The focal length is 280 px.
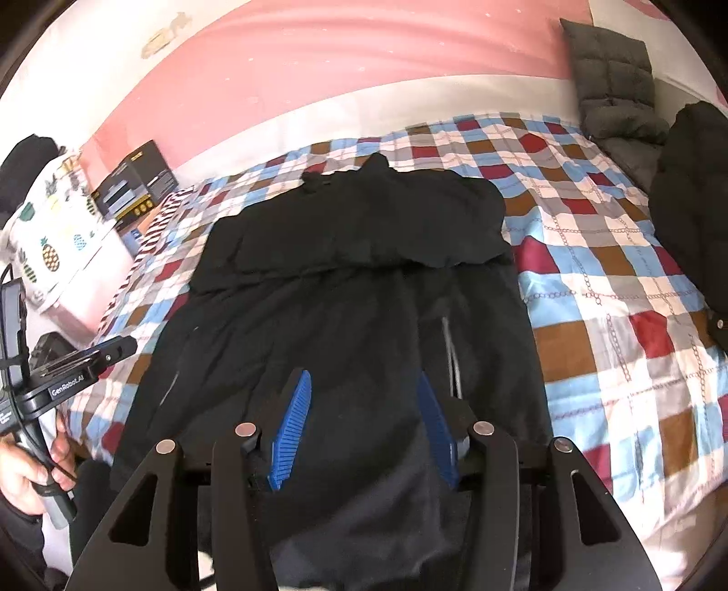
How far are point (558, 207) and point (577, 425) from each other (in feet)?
1.285

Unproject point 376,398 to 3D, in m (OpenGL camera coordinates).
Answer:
(0.012, -0.078, -0.234)

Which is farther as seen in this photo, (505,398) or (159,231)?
(159,231)

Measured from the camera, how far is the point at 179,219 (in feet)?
2.488

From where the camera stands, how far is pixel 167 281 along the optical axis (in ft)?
1.796

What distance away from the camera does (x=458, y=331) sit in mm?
267

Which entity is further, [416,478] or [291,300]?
[291,300]

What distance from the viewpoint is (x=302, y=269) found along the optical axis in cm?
37.9

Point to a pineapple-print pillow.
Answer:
(49, 240)

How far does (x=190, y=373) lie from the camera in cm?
31.4

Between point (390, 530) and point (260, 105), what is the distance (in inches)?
40.98

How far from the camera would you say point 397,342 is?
267 mm

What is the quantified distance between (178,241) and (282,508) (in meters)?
0.766

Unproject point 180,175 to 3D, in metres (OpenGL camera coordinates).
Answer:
(-0.748, 0.543, -0.892)

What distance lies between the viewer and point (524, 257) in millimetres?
334

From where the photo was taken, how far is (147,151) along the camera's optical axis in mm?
731

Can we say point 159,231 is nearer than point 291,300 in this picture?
No

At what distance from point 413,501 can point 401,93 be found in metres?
0.916
